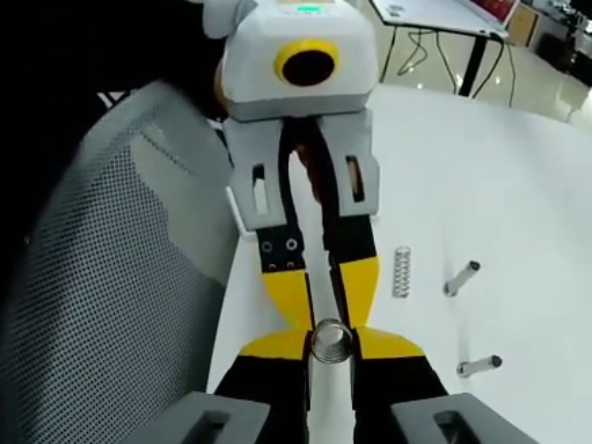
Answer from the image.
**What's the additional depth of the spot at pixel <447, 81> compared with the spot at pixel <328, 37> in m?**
The spot at pixel <447, 81> sits 1.772 meters further back.

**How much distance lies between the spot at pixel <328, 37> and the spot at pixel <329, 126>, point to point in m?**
Roughly 0.057 meters in a straight line.

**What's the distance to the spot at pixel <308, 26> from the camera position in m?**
I'd say 0.091 meters.

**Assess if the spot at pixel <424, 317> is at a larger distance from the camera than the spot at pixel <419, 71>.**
no

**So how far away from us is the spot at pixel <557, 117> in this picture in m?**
About 1.921 meters.

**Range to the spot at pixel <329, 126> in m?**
About 0.147 meters.

